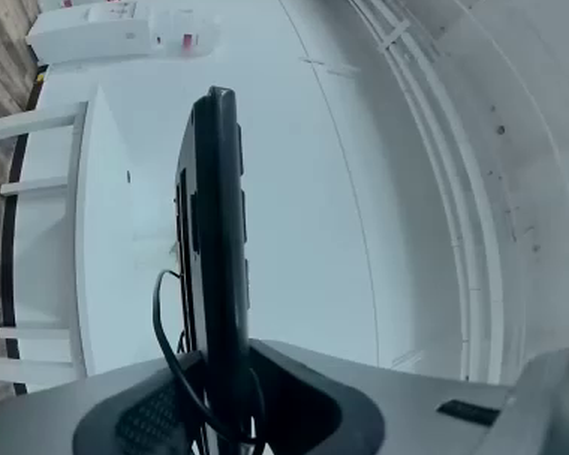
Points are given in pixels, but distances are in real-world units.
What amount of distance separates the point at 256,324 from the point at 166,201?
823 millimetres

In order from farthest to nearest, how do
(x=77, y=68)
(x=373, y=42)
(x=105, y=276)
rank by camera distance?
(x=373, y=42)
(x=77, y=68)
(x=105, y=276)

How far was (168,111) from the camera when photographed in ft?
3.843

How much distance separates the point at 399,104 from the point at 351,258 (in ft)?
5.216

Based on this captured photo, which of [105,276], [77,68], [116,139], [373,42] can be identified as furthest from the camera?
[373,42]

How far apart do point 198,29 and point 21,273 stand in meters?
1.848

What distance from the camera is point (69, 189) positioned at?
41.8cm

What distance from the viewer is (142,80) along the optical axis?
3.729ft

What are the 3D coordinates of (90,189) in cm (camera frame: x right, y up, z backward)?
(-49.9, 10.6, -44.7)

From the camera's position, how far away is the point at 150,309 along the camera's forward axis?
0.929 metres

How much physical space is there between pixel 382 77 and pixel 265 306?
2.411 metres

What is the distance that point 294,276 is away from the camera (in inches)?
51.39

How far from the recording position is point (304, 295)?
1.311 metres

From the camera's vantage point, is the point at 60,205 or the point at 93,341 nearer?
the point at 93,341

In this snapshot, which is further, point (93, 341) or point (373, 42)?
point (373, 42)

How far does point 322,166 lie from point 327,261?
637mm

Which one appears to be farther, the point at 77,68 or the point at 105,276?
the point at 77,68

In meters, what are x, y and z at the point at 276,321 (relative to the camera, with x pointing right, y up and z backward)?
(-0.033, -0.519, -1.208)

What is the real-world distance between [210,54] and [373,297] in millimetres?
2110

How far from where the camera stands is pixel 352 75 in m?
1.993

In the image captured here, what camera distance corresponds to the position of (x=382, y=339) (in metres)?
1.512

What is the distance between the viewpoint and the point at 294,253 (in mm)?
1333

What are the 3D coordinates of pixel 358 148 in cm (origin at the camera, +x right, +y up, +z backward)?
(59.7, 61.3, -175.8)
